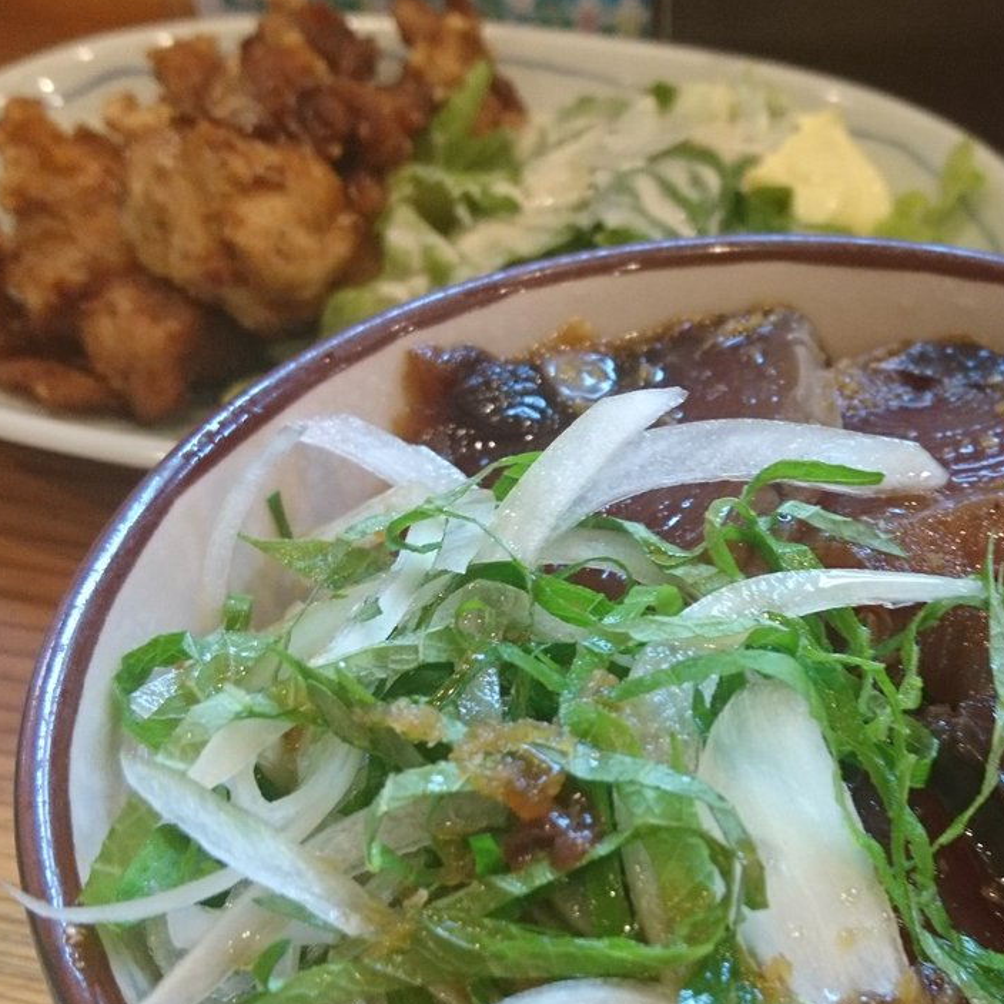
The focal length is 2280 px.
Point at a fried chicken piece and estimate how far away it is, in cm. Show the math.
Location: (241, 224)
Edge pixels: (129, 161), (342, 278)
Size in pixels = sqrt((342 - 129)**2 + (278 - 161)**2) = 243 px
Real size ~ 4.3 cm
Depth = focal length * real size / size in pixels = 2280 * 4.3 / 243 = 40.3 cm
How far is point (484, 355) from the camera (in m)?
0.292
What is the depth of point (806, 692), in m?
0.225
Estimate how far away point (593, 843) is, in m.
0.213
